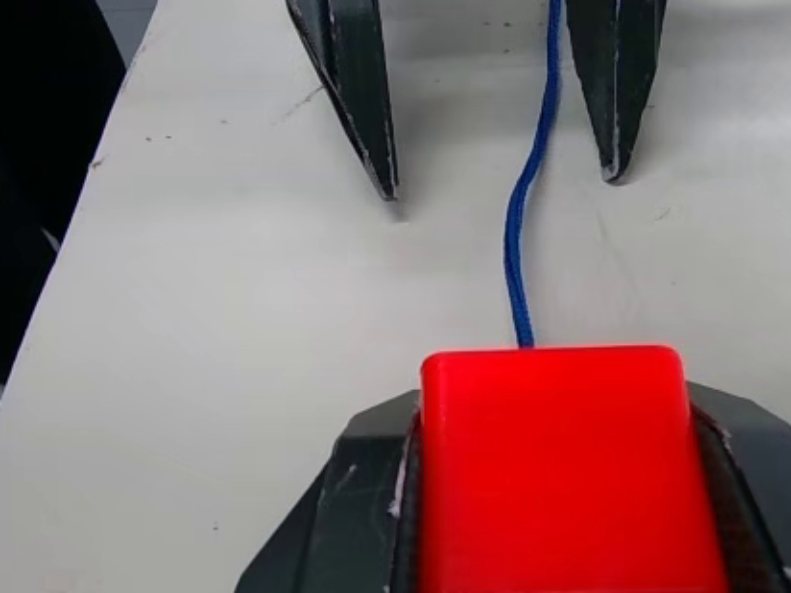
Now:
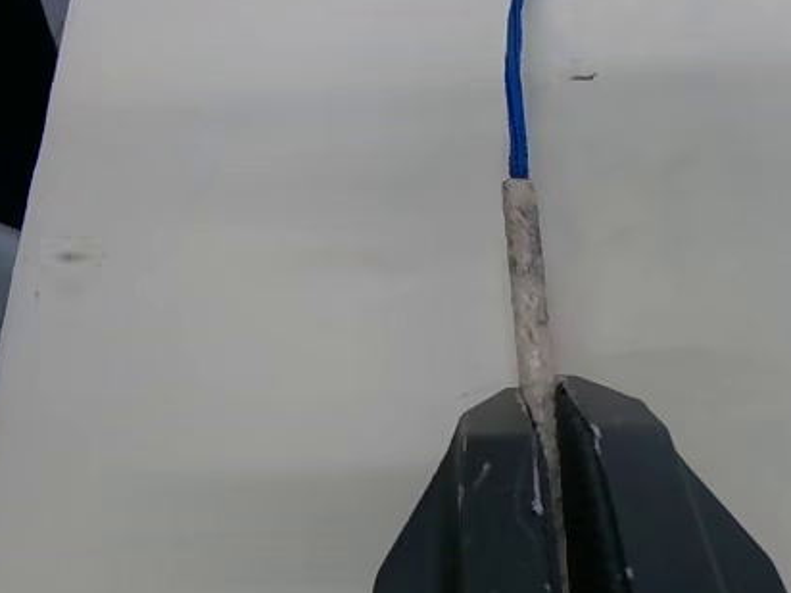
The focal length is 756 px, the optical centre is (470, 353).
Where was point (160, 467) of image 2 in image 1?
out of view
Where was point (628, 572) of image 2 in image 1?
on the gripper
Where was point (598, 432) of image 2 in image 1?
on the gripper
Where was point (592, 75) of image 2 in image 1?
hidden
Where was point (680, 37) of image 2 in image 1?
out of view
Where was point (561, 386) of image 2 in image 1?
on the gripper
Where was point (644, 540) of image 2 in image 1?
on the gripper
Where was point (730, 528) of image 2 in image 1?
on the gripper
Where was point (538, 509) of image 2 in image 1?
on the gripper
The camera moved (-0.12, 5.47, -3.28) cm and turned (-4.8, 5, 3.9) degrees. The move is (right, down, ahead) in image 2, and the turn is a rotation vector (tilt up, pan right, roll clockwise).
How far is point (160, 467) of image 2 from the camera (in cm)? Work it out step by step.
Match in image 1: out of view, so can't triangulate
Estimated depth: about 10.6 cm
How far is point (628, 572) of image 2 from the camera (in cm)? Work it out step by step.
Match in image 1: it moves with the camera, so can't triangulate
Estimated depth: about 6.3 cm
